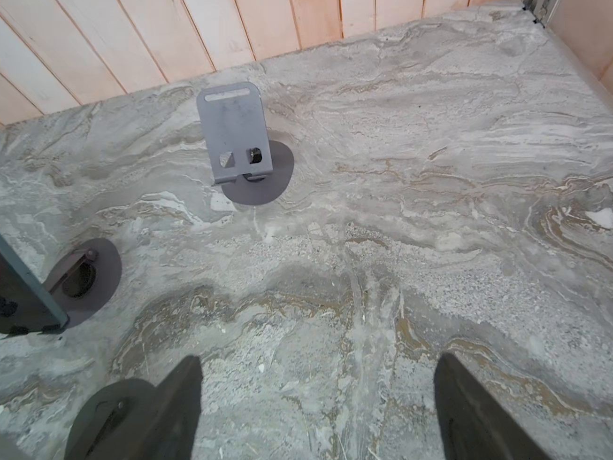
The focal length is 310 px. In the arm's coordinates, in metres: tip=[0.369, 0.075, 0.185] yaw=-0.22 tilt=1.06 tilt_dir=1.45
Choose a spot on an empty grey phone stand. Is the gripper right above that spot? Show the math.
Empty grey phone stand: pixel (236, 144)
Where the gripper would land: (364, 401)
Offset right in the image ≈ -0.101 m
Offset up in the image ≈ 0.190 m
Image right, in the arm's axes = (cos(yaw), sin(yaw)) = (cos(-0.22), sin(-0.22)) = (0.976, -0.218)
Image up, in the arm's axes = (-sin(yaw), cos(yaw)) = (0.218, 0.976)
Move = offset right · image right + offset up · image up = -0.101 · (0.976, -0.218) + 0.190 · (0.218, 0.976) = (-0.057, 0.207) m
New position = tip + move = (0.369, 0.075) + (-0.057, 0.207) = (0.312, 0.282) m
Distance to move = √((-0.057)² + 0.207²) = 0.215 m
Lined up (within 0.02 m)? 0.215 ≥ 0.02, so no
